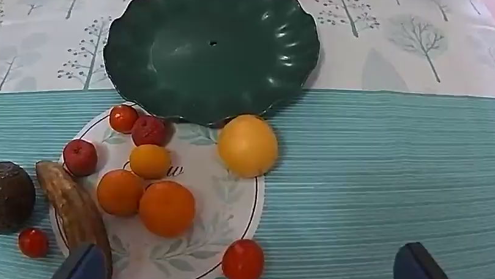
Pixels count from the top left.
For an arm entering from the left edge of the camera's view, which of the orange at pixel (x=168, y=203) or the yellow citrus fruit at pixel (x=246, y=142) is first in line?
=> the orange
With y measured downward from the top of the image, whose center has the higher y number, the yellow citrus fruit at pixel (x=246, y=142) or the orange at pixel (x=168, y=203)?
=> the orange
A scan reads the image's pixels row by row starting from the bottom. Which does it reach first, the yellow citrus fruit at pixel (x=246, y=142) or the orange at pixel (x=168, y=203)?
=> the orange
